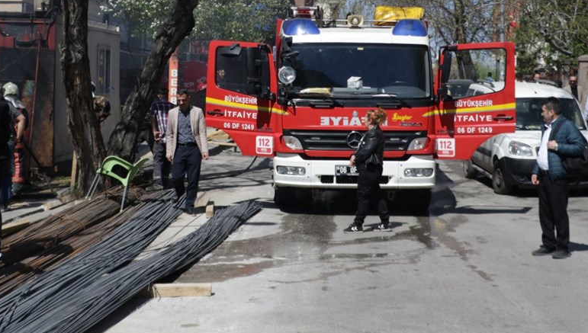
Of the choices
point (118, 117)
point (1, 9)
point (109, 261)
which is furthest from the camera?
point (1, 9)

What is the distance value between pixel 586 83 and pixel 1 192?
17901mm

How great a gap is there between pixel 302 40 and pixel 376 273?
5261mm

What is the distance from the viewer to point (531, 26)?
31720 mm

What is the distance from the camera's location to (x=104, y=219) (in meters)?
11.7

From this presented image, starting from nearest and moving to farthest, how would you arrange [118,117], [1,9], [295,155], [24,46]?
[295,155] < [24,46] < [118,117] < [1,9]

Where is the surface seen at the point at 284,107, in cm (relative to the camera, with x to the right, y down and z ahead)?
(-13, -82, 1291)

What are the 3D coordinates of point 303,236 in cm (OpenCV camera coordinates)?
(12, 86, 1136)

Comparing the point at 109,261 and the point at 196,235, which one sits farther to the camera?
the point at 196,235

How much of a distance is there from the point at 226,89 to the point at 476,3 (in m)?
22.1

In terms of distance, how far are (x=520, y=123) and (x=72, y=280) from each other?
10.9 metres

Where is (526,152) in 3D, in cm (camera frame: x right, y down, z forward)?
(387, -24, 1541)

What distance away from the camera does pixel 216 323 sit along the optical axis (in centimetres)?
693

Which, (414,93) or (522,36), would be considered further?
(522,36)

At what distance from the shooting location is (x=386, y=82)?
1306 cm

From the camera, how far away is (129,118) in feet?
52.5

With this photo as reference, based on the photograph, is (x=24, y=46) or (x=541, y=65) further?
(x=541, y=65)

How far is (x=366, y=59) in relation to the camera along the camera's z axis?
13.2 metres

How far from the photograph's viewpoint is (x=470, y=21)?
33908 mm

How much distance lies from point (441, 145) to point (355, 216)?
158 cm

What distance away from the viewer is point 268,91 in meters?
13.2

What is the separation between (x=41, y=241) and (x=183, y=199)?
3.86m

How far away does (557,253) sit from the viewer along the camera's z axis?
9797 millimetres
